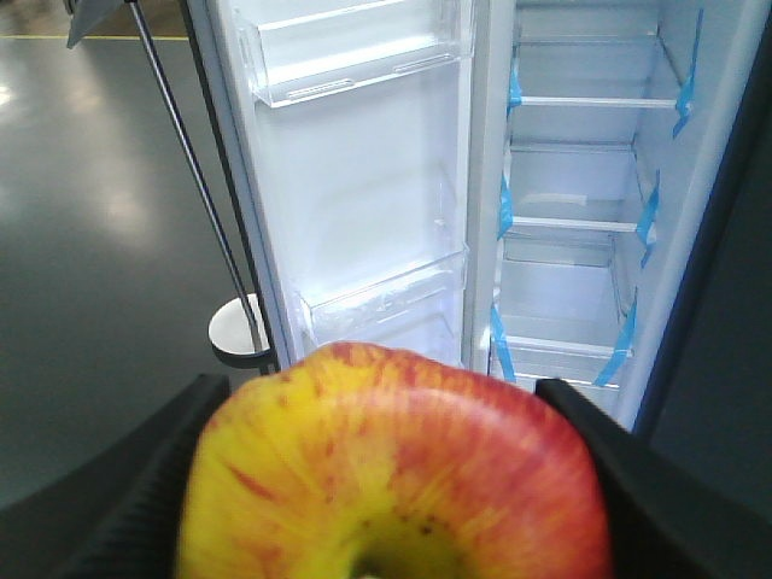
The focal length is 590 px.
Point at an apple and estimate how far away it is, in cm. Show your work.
Position in the image: (368, 461)
Edges: (194, 460), (591, 460)
Span in the image = 591 - 194 = 397 px
Physical span ≈ 5.8 cm
Distance from the camera = focal length * physical span / span in the image = 590 * 5.8 / 397 = 8.6 cm
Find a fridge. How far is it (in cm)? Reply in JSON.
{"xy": [471, 181], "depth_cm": 92.5}
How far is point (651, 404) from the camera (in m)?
1.236
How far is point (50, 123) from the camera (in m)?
3.323
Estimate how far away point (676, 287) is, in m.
1.083
